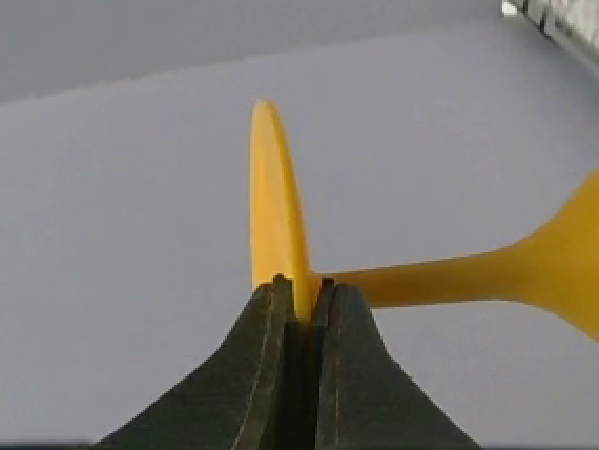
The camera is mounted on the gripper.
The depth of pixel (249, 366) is 10.1 cm.
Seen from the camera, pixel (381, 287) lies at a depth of 16.0 cm.
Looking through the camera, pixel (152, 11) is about 65.0 cm away.
